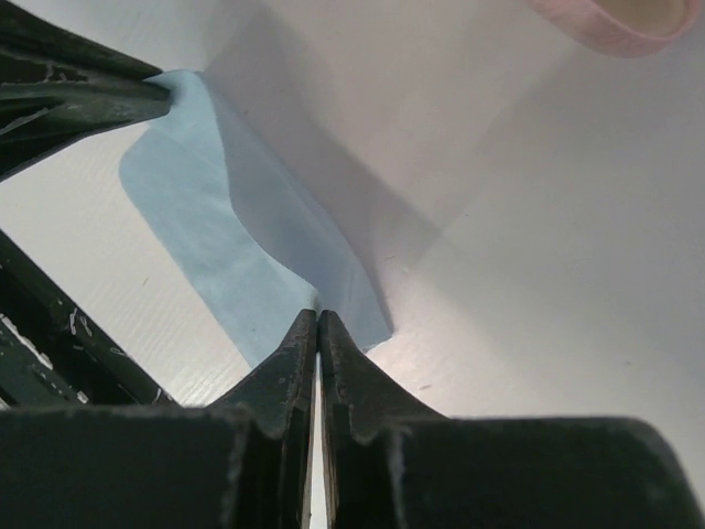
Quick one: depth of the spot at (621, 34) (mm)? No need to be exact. 116
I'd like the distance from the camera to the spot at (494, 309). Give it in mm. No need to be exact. 188
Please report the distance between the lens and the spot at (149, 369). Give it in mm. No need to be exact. 232
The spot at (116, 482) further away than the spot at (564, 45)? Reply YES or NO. NO.
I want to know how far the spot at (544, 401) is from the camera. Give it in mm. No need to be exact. 193
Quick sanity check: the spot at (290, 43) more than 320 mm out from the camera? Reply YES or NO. NO.
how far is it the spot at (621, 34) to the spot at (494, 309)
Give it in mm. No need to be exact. 103
